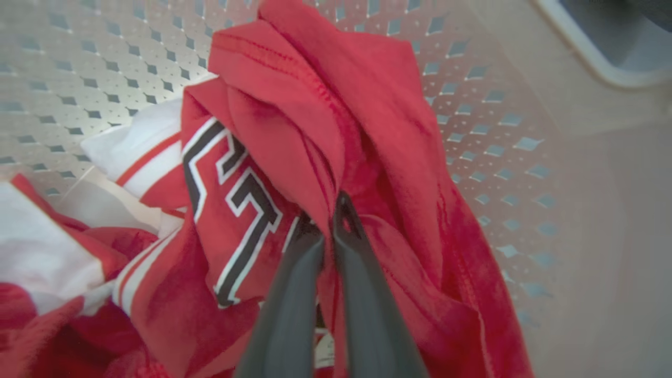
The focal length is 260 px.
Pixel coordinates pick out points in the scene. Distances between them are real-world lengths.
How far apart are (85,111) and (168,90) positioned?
0.04 meters

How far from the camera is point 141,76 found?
0.452 feet

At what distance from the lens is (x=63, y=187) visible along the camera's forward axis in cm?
14.0

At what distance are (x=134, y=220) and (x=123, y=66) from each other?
9.4 cm

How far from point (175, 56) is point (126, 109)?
4.3 cm

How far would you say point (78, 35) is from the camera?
99mm

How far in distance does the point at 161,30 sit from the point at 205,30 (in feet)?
0.07

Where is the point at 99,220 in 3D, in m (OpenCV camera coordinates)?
(-0.145, 0.025, 0.155)

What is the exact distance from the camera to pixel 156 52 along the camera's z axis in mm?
133

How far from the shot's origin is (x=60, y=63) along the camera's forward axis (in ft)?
0.34

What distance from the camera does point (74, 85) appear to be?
0.12m

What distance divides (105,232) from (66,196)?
0.104ft

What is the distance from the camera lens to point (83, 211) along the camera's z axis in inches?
5.87

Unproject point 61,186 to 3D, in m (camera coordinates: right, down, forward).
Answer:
(-0.153, 0.003, 0.139)

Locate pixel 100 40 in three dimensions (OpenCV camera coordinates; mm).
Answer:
(-102, -61, 108)

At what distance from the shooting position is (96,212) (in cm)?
15.4

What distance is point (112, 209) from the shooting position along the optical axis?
159 millimetres
